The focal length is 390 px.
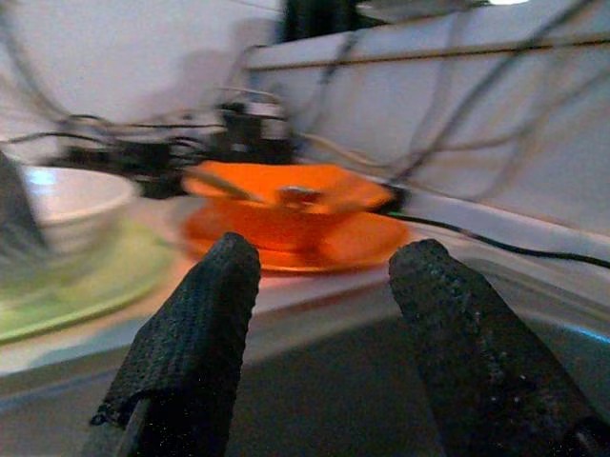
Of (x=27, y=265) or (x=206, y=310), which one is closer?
(x=206, y=310)

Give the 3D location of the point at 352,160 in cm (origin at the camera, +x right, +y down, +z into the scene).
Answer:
(7.2, -9.3, 56.1)

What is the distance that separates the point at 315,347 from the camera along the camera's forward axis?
23.9cm

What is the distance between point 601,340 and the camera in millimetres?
258

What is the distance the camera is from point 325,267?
310 millimetres

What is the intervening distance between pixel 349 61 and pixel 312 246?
0.333 meters

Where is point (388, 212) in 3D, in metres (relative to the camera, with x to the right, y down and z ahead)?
(0.107, -0.014, 0.482)

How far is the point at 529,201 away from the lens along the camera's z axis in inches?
14.86

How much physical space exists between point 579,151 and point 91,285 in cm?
40.7

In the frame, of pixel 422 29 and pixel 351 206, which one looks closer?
pixel 351 206

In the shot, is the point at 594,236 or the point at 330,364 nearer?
the point at 330,364

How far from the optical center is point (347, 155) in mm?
573

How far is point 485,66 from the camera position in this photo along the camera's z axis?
0.386 m

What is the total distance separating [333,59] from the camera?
1.882 feet

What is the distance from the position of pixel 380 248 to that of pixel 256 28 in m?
0.670

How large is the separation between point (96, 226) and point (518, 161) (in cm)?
37.5

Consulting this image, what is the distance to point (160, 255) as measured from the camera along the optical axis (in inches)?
11.90
